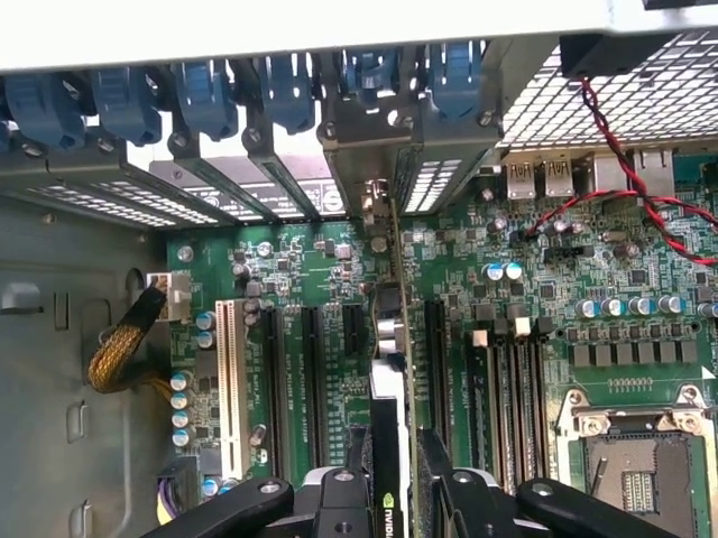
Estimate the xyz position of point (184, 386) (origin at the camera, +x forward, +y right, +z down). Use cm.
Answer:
(21.9, -8.7, 5.6)

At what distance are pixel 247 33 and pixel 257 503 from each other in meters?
0.09

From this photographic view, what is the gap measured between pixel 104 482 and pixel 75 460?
2.3 centimetres

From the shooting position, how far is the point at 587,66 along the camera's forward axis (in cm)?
9.4

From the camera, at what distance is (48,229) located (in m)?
0.16

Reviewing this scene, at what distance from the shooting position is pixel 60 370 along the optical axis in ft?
0.52

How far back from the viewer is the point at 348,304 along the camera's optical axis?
22.1cm

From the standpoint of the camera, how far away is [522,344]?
0.694 feet

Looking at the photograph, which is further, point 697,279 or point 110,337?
point 697,279

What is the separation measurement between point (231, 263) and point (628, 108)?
0.602ft

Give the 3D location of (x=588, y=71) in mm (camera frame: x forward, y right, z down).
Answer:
(96, 51, -45)

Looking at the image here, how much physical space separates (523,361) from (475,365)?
2.3 centimetres

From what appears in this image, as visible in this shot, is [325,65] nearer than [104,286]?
Yes

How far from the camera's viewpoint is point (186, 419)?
0.716 feet

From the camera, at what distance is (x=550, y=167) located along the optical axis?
20.7cm

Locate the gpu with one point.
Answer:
(388, 381)

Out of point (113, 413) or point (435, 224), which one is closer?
point (113, 413)

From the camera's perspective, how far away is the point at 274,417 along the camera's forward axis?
0.22 meters
